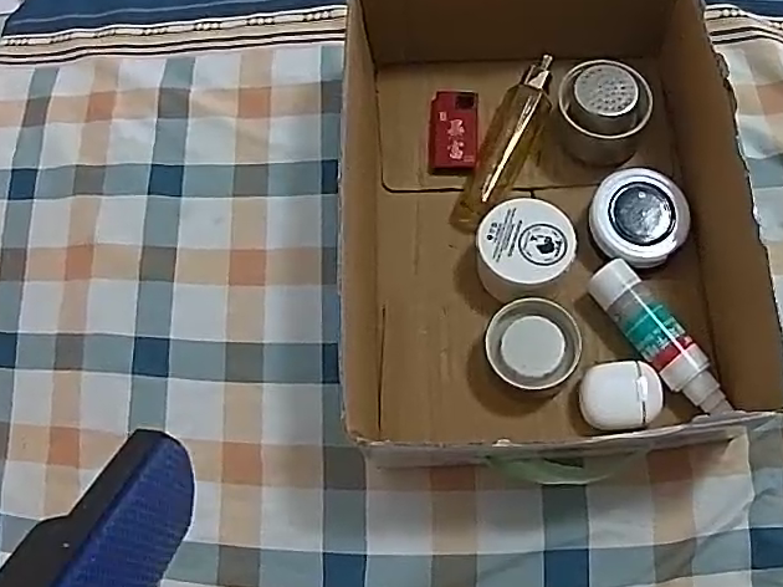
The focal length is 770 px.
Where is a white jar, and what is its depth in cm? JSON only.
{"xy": [526, 245], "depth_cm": 55.7}
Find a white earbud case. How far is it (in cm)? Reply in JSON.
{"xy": [622, 394], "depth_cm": 50.6}
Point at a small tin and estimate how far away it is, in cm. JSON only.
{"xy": [532, 345], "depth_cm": 53.4}
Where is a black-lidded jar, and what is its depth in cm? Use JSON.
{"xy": [640, 217], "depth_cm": 56.7}
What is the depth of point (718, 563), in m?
0.502
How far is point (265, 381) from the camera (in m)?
0.562
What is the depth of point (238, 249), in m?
0.613
